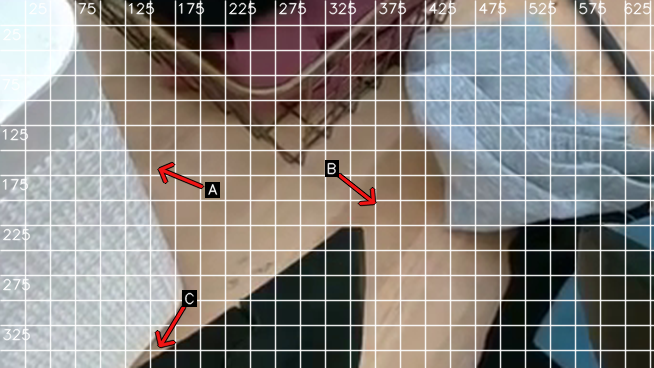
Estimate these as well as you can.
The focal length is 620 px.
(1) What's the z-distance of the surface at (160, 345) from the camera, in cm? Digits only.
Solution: 35.4
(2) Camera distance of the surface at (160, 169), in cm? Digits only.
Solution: 40.1
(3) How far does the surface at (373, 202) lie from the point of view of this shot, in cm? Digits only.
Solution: 38.5
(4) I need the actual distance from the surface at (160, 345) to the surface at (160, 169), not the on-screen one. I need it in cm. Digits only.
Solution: 10.8
